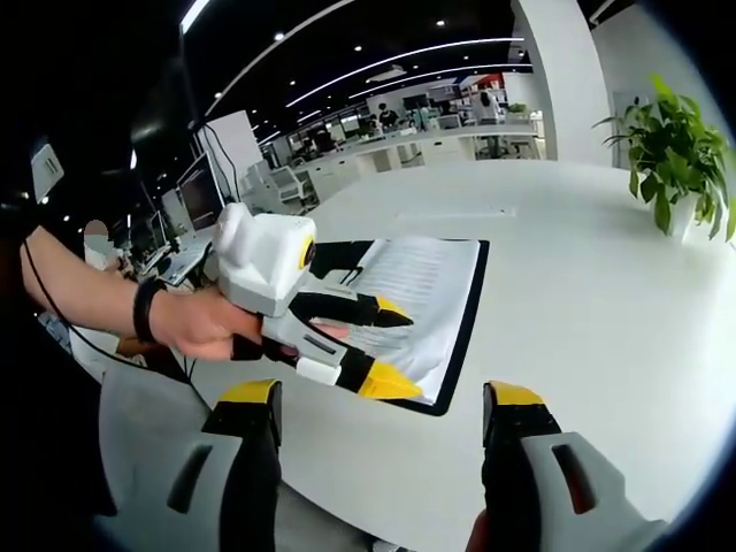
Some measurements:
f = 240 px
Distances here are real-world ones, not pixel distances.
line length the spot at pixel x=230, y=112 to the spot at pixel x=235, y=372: 5394 mm
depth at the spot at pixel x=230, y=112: 3327 mm
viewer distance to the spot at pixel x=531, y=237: 377 mm
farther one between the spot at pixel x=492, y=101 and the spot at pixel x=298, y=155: The spot at pixel x=298, y=155
